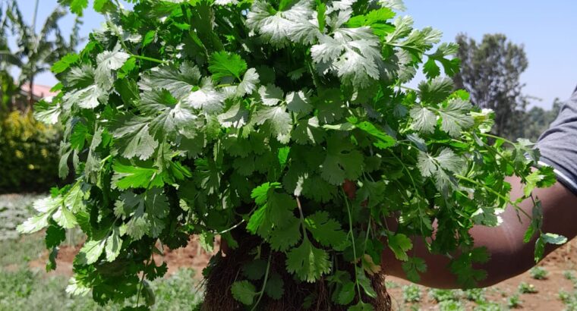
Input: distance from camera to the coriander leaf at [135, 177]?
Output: 30.2in.
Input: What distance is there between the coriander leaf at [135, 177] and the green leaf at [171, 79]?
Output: 4.0in.
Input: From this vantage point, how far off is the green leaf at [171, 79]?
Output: 29.6in.
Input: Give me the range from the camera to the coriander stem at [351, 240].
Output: 33.0in.
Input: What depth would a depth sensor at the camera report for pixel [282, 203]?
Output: 29.9in.
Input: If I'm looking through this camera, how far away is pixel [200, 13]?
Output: 30.5in.
